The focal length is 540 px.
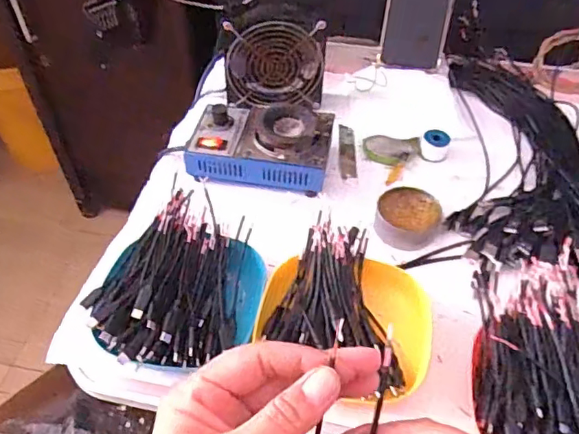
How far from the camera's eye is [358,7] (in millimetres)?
760

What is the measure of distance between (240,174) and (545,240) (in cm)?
30.7

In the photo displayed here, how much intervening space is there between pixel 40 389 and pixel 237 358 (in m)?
0.60

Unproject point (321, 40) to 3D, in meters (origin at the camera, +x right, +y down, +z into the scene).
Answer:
(0.036, -0.198, 0.624)

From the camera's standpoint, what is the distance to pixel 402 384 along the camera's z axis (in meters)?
0.41

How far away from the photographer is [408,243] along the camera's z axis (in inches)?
20.93

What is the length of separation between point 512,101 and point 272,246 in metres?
0.39

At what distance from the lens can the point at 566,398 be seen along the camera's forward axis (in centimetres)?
38.4

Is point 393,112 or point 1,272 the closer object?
point 393,112

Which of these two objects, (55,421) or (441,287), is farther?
(55,421)

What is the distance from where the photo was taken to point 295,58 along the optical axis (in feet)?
2.12

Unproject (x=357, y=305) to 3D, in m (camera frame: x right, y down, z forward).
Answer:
(0.057, 0.075, 0.453)

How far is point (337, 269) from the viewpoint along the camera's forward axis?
460mm

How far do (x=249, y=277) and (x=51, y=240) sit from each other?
0.87 meters

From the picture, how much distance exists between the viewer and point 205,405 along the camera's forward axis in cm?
23.7

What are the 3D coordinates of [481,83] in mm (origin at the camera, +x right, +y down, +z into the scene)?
(251, -174, 723)

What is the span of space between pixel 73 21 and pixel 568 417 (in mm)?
880

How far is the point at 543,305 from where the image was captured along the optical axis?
42.7 cm

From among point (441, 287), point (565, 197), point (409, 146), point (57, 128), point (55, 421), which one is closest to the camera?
point (441, 287)

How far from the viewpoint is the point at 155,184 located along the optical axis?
59.9 cm

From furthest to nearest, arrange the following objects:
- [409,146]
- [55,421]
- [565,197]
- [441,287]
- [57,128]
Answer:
[57,128]
[55,421]
[409,146]
[565,197]
[441,287]

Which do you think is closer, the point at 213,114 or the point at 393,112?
the point at 213,114

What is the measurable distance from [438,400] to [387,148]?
300 mm
